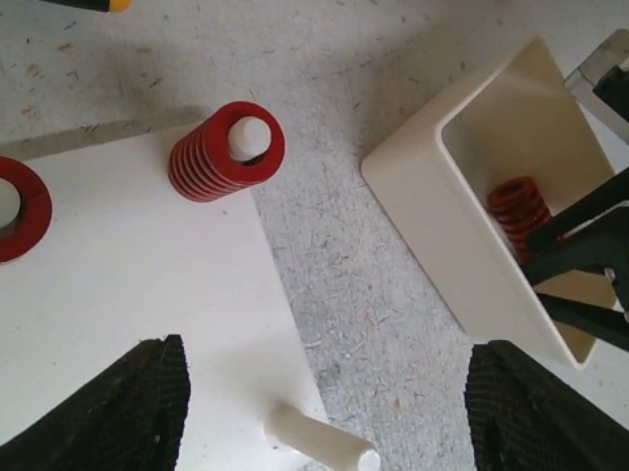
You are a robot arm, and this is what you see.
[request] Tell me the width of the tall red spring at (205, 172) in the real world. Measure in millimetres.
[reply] Around 27 millimetres across.
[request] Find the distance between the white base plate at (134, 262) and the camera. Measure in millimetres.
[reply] Roughly 204 millimetres.
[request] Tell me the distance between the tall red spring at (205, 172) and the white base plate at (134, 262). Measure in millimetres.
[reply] 50 millimetres or so.
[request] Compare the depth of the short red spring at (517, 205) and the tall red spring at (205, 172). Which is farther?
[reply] The short red spring is further away.
